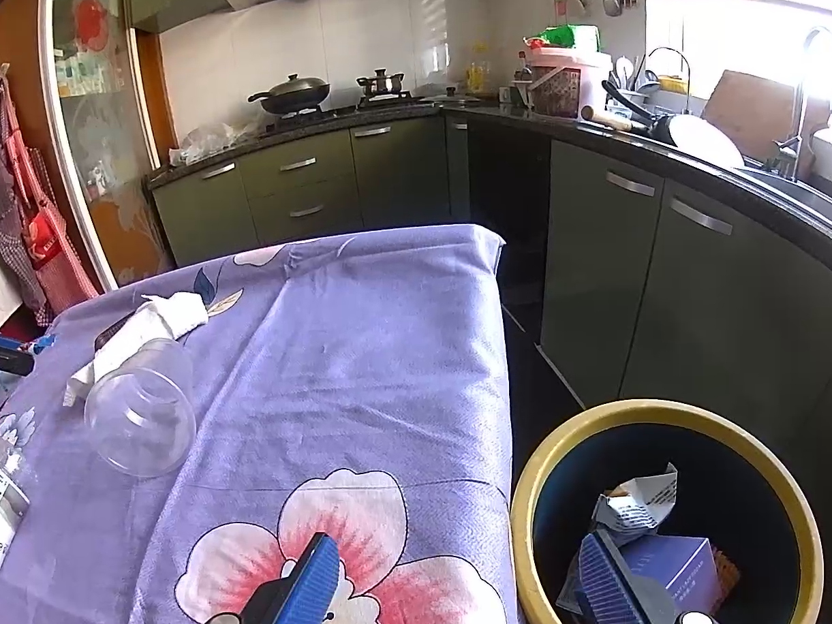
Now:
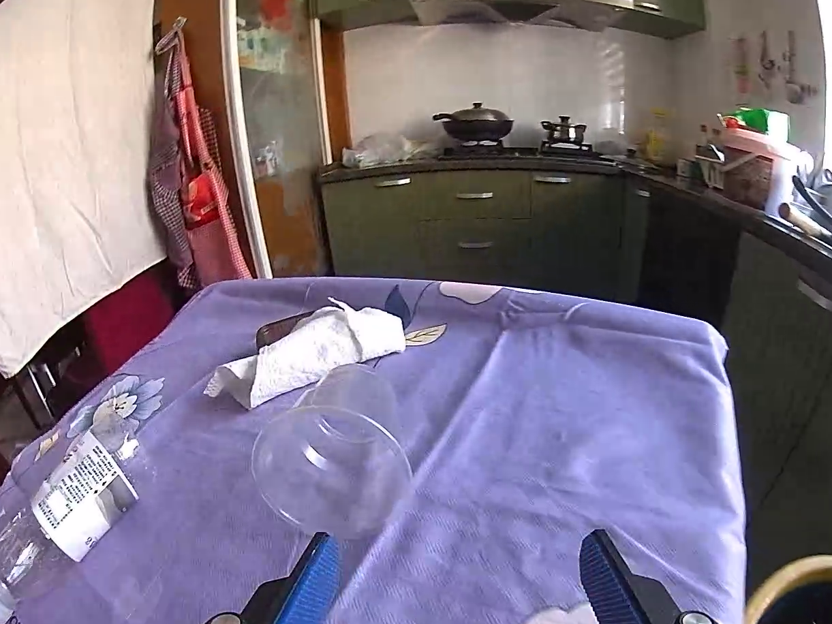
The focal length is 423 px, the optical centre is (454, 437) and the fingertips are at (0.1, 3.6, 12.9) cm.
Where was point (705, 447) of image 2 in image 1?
[457, 325]
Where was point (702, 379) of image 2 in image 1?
[460, 272]
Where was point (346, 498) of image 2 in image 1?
[166, 446]
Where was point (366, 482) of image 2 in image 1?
[176, 428]
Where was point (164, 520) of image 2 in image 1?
[49, 510]
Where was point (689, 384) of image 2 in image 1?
[445, 279]
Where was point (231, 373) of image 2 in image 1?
[78, 381]
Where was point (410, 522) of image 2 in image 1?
[207, 445]
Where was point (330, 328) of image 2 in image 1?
[145, 320]
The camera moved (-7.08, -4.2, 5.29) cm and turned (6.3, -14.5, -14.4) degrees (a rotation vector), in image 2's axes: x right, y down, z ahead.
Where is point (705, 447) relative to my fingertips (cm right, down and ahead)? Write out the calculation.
Match in image 1: (457, 325)
Lens distortion: too large to triangulate
Estimated depth ≈ 24.0 cm
Right of the camera ≈ 16.4 cm
Down from the camera ≈ 0.6 cm
From the fingertips = (right, down, depth) - fingertips = (16.4, 0.6, 24.0) - (0.1, 3.6, 12.9) = (16.3, -3.0, 11.1) cm
Would closing now pinch that exact spot? no
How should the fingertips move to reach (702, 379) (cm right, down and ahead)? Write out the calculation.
Match in image 1: (460, 272)
Lens distortion: too large to triangulate
Estimated depth ≈ 28.5 cm
Right of the camera ≈ 19.4 cm
Down from the camera ≈ -4.5 cm
From the fingertips = (right, down, depth) - fingertips = (19.4, -4.5, 28.5) - (0.1, 3.6, 12.9) = (19.3, -8.1, 15.6) cm
Would closing now pinch that exact spot? no
